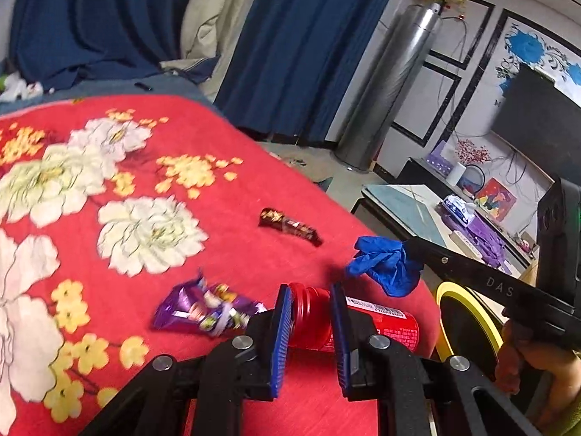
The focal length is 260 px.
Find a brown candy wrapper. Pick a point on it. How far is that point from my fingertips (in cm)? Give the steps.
Where the fingertips would meet: pixel (307, 299), depth: about 13.1 cm
Brown candy wrapper: pixel (289, 224), depth: about 29.7 cm
Forward = object depth - fingertip depth = 29.7 - 13.1 = 16.6 cm
Right of the fingertips: about -2.1 cm
Down from the fingertips: about -4.2 cm
Total distance = sqrt(forward^2 + right^2 + down^2) = sqrt(16.6^2 + (-2.1)^2 + (-4.2)^2) = 17.3 cm
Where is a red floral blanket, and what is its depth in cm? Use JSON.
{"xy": [265, 165], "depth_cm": 39.9}
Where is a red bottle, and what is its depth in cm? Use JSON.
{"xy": [398, 325], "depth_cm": 14.2}
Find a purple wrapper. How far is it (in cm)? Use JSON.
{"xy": [207, 309], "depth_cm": 15.1}
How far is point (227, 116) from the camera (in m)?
1.72
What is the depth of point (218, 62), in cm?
128.0
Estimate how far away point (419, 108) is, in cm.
214.4
